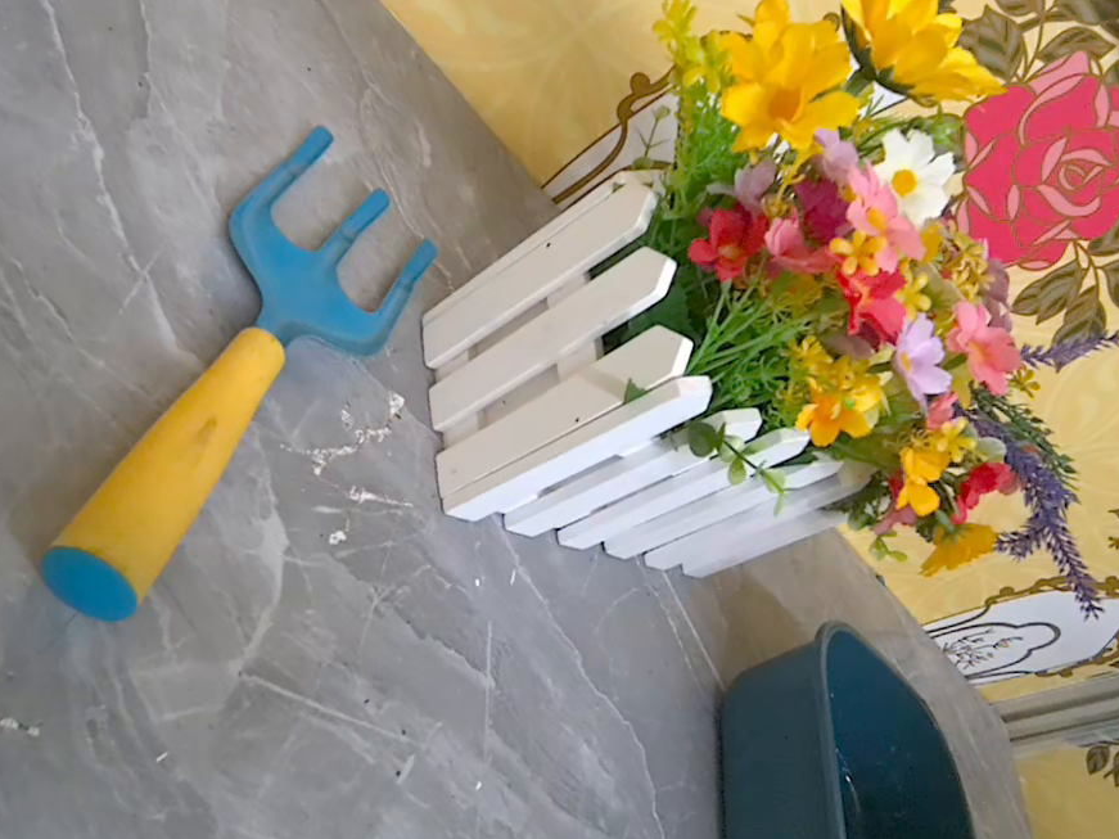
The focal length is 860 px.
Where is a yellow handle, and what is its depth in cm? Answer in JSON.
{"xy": [108, 555], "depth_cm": 21.0}
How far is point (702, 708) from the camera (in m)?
0.435
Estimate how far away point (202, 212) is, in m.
0.305
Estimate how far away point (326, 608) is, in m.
0.282
